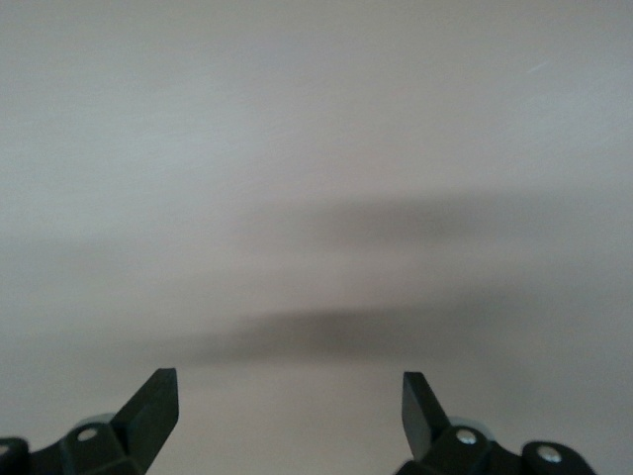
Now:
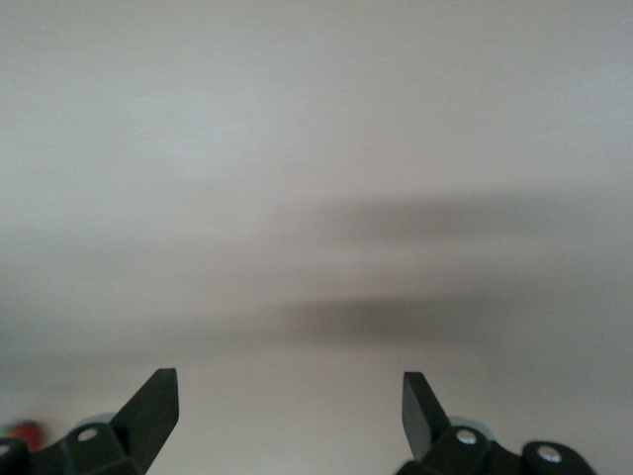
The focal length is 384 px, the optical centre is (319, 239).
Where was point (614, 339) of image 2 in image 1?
[535, 400]
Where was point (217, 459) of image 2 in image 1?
out of view
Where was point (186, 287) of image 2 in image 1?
[69, 359]
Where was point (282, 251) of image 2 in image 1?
[174, 318]
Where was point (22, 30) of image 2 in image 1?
out of view
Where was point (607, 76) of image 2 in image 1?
[511, 127]
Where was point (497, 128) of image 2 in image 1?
[401, 181]
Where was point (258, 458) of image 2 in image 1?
out of view
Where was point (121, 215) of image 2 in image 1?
out of view
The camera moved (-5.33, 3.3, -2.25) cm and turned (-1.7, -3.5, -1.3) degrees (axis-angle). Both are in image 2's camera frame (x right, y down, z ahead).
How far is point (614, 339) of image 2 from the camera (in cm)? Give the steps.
In image 1: (535, 400)
Lens distortion: small
Without the rotation = (535, 400) rotated by (1.7, 3.5, 1.3) degrees = (560, 398)
Shift in y = 398 - 339 = 59 px
Pixels from centre = 398 - 239 = 159 px
Depth = (focal length * move down - pixels from centre * move ahead) / shift = (384 * 3.3 - 159 * (-2.25)) / 59 = (1267.2 - (-357.75)) / 59 = 1624.95 / 59 = 27.5 cm
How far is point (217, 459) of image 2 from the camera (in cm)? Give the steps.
In image 1: out of view, so can't triangulate
Estimated depth: about 31.6 cm
